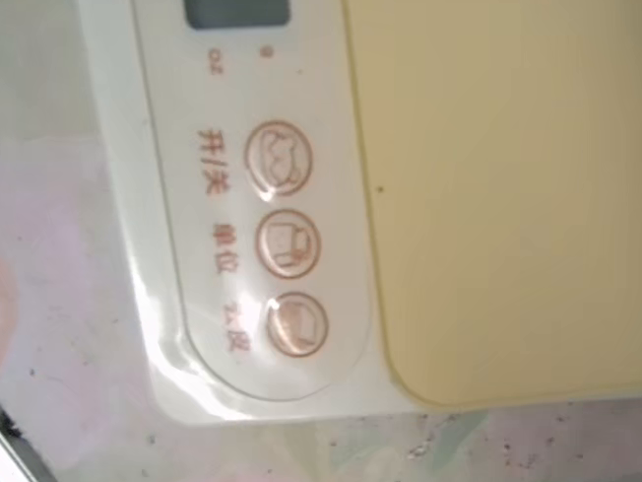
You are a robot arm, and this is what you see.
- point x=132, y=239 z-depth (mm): 142
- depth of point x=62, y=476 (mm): 169
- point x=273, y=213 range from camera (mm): 137
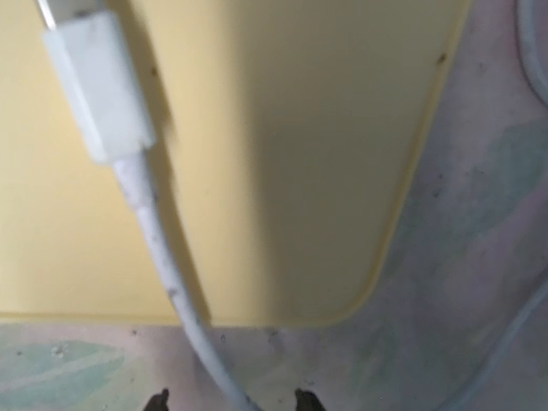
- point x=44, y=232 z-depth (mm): 63
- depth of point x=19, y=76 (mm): 55
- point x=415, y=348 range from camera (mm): 159
